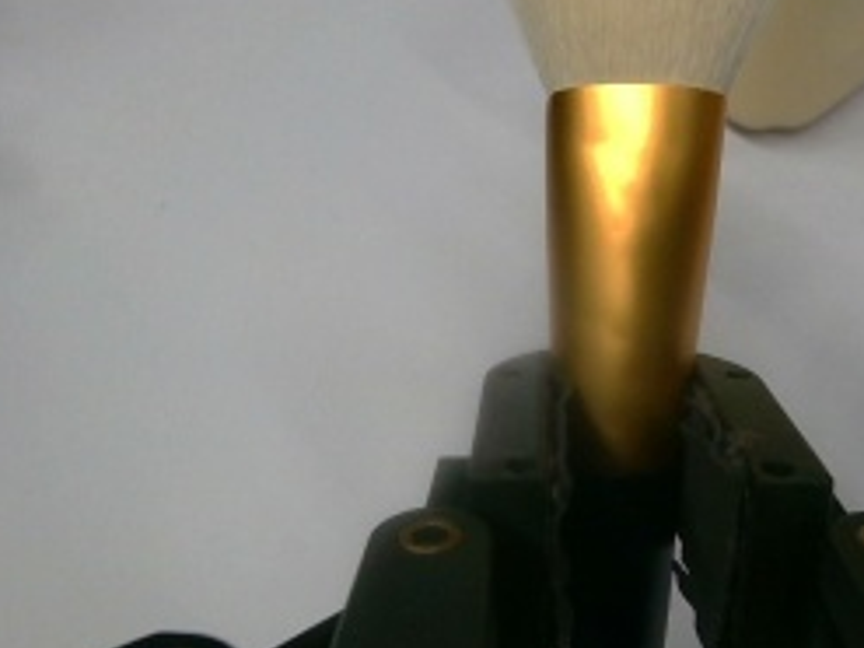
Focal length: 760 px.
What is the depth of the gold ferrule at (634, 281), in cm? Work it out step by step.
Real size ≈ 4.3 cm
Edges: (634, 85), (634, 471)
Size in pixels = 471 - 85 = 386 px
Depth = focal length * real size / size in pixels = 760 * 4.3 / 386 = 8.5 cm
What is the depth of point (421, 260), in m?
0.238
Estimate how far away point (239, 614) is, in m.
0.195
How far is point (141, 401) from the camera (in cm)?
22.7
